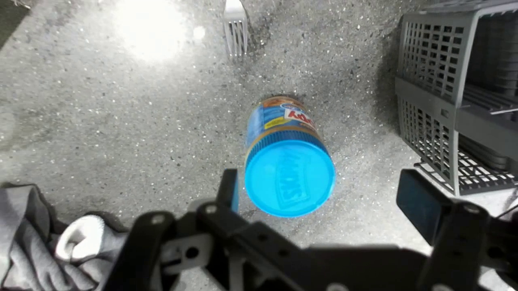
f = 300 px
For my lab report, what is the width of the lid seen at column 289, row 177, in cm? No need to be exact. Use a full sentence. In reality, the lid seen at column 289, row 177 is 7 cm wide.
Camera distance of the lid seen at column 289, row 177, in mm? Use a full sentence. In this image, the depth of the lid seen at column 289, row 177 is roughly 227 mm.
